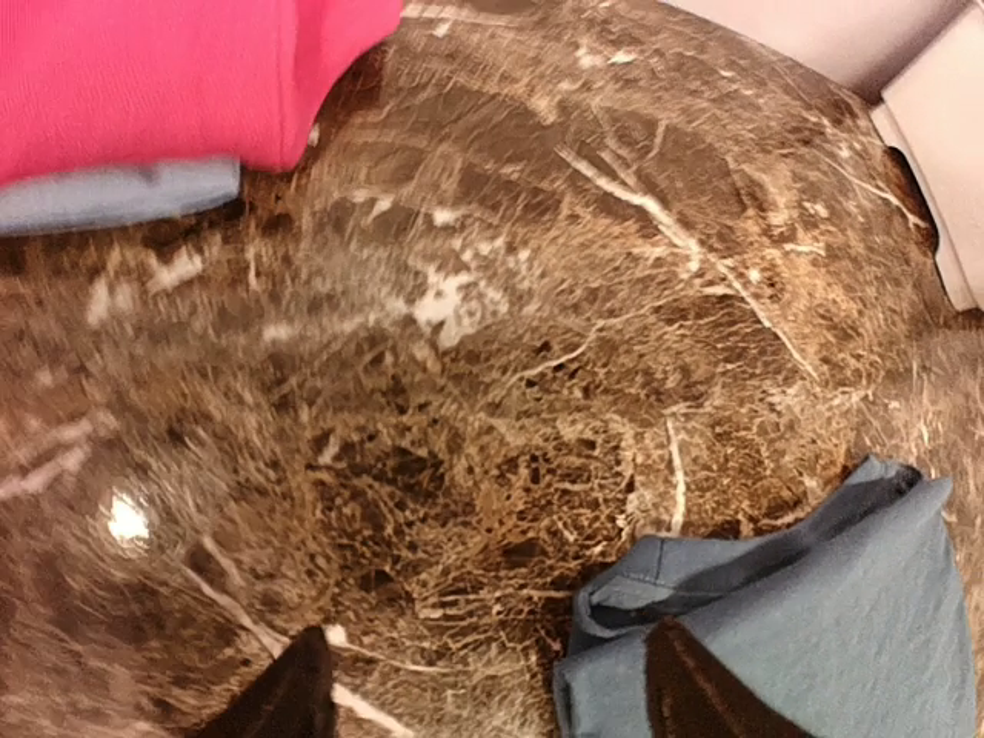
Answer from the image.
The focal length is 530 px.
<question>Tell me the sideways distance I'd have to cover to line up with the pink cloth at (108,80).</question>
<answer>left 0.099 m</answer>
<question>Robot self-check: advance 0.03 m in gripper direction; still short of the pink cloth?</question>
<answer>yes</answer>
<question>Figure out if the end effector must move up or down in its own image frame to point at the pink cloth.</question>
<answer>up</answer>
